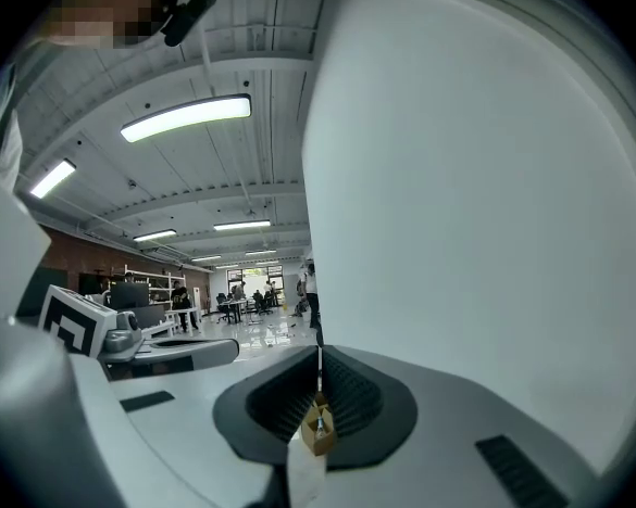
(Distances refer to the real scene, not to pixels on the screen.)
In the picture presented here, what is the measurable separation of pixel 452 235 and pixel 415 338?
242 millimetres

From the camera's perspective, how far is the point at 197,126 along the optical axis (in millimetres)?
1472

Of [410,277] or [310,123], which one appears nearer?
[410,277]

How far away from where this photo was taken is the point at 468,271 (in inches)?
7.90

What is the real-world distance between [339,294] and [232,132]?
92.88 inches

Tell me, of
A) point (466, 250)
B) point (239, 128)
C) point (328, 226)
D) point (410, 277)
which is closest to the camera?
point (466, 250)

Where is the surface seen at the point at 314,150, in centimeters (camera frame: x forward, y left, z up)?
(108.8, 2.8, 75.7)

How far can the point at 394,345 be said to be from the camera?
15.41 inches

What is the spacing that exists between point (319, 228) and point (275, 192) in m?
2.30

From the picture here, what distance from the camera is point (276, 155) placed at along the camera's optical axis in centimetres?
232.5

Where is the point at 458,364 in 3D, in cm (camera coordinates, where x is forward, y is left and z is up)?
(20.0, -24.8, -19.5)

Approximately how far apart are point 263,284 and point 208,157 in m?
3.81

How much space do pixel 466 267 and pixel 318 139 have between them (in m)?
1.14

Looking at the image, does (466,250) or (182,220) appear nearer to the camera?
(466,250)

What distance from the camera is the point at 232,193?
2.83 m

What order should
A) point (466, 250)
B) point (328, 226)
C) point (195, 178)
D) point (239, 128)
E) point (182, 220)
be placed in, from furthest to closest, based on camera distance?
point (182, 220)
point (195, 178)
point (239, 128)
point (328, 226)
point (466, 250)

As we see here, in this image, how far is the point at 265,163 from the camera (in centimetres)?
245.0

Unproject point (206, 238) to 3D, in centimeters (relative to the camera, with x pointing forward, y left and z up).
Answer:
(437.4, 333.1, 48.6)

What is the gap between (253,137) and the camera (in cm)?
189.5

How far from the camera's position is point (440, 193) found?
0.24 meters

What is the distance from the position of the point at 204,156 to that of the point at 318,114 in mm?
2054

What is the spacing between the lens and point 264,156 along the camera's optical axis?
230.3 centimetres

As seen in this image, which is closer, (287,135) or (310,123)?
(310,123)
